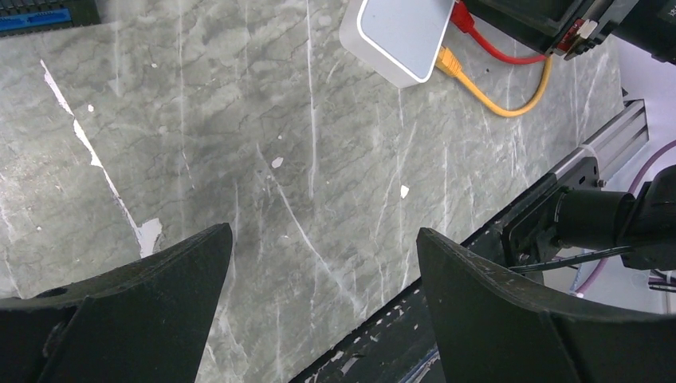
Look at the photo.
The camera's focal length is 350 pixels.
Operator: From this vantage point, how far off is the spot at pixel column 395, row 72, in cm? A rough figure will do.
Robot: 24 cm from the camera.
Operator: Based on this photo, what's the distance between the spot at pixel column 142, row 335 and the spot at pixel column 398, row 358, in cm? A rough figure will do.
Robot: Around 24 cm.
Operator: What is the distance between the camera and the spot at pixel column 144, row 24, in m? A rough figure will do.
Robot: It's about 0.17 m away.
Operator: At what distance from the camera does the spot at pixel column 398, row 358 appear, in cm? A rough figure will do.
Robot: 28 cm or so.
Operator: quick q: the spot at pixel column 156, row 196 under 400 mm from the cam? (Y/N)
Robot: Y.
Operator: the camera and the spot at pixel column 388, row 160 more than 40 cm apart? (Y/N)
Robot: N.
